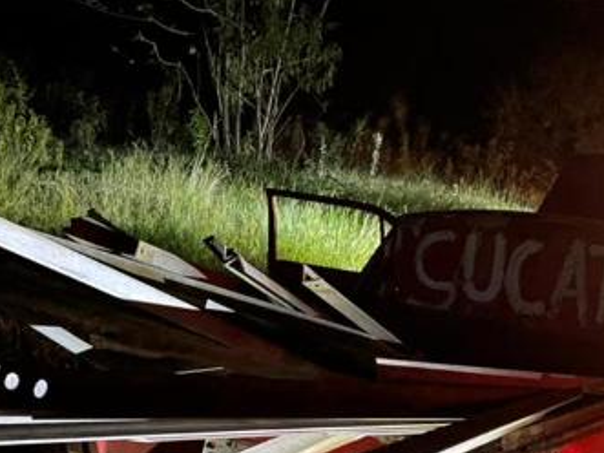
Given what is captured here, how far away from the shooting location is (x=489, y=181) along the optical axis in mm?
17413

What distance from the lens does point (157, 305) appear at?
300 centimetres

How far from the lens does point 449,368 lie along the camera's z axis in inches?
132

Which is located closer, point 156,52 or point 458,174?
point 156,52

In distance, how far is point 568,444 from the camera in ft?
9.50

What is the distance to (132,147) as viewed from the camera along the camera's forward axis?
40.9 feet

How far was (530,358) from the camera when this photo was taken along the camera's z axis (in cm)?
409

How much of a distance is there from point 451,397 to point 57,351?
331cm

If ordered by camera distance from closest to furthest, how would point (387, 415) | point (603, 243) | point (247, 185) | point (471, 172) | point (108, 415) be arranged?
point (108, 415) → point (387, 415) → point (603, 243) → point (247, 185) → point (471, 172)

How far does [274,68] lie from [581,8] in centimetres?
4175

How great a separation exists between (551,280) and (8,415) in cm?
264

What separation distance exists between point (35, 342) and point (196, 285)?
3079mm

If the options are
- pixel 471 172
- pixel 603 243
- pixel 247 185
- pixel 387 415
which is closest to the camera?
pixel 387 415

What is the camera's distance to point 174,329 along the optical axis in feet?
10.0

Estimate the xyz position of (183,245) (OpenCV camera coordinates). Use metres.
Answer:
(-1.04, 0.17, 8.66)

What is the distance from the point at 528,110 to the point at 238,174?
2286 cm

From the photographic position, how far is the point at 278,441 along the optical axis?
2.61m

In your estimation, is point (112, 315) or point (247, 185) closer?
point (112, 315)

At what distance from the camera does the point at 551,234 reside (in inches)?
170

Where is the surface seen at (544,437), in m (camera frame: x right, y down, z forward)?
(0.71, 0.62, 2.88)

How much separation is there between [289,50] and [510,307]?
29.3 ft

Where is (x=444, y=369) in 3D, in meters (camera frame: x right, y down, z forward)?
(0.48, 0.49, 3.35)
